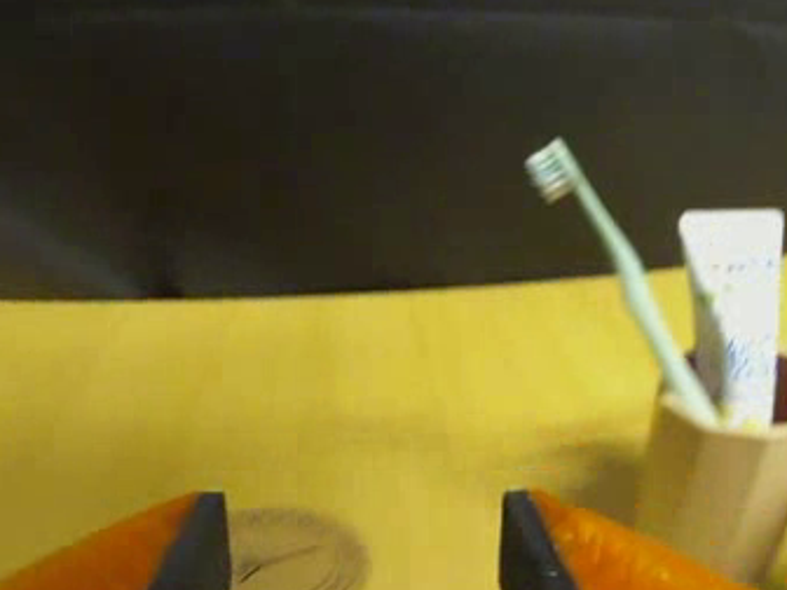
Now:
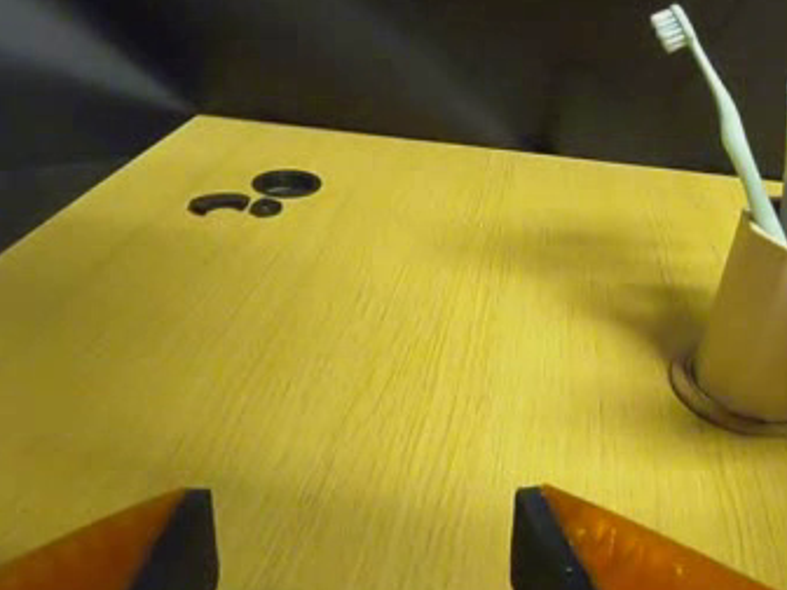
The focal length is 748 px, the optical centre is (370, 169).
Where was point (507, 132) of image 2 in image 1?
[126, 282]
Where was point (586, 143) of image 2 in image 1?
[210, 283]
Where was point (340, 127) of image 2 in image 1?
out of view
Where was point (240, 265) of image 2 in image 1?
out of view
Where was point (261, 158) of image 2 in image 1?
out of view
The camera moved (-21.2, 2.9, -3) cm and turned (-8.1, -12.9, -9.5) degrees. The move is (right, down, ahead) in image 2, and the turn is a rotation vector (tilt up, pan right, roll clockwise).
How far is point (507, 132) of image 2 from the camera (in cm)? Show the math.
Same point in image 1: (126, 282)
Lens distortion: too large to triangulate
Depth by eye ≈ 67.8 cm
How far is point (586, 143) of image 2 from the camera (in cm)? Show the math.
Same point in image 1: (210, 283)
Lens distortion: too large to triangulate
Depth by eye ≈ 66.8 cm
